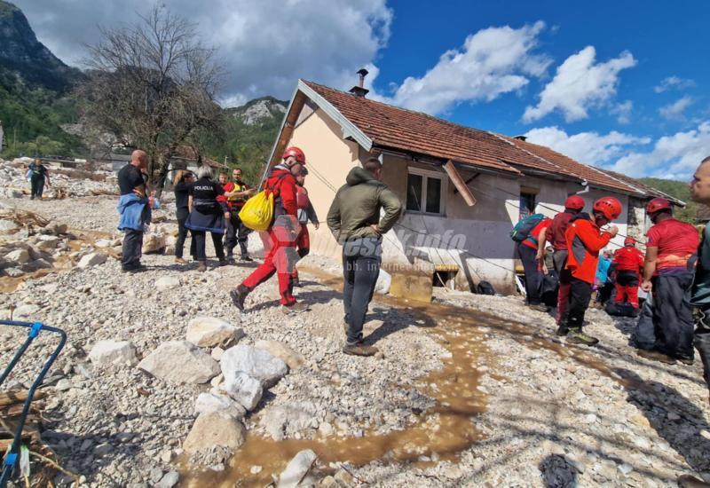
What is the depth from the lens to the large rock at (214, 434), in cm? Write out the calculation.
Opposite edges: (184, 440), (245, 433)
Actual span across the view ≈ 36.2 cm
Apparent span = √((245 − 184)² + (440 − 433)²) = 61 px
Focal length ≈ 330 px
Depth = focal length × actual span / apparent span = 330 × 36.2 / 61 = 195.8 cm
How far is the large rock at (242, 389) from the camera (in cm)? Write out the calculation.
Opposite edges: (225, 377), (258, 404)
Actual span across the view ≈ 29.0 cm
Apparent span = √((258 − 225)² + (404 − 377)²) = 43 px
Depth = focal length × actual span / apparent span = 330 × 29.0 / 43 = 222.6 cm
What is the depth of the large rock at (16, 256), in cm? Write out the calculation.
Opposite edges: (3, 256), (29, 256)
Actual span across the view ≈ 34.6 cm
Apparent span = 29 − 3 = 26 px
Depth = focal length × actual span / apparent span = 330 × 34.6 / 26 = 439.2 cm
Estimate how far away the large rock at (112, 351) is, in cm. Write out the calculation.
Opposite edges: (88, 355), (137, 353)
Actual span across the view ≈ 37.0 cm
Apparent span = √((137 − 88)² + (355 − 353)²) = 49 px
Depth = focal length × actual span / apparent span = 330 × 37.0 / 49 = 249.2 cm
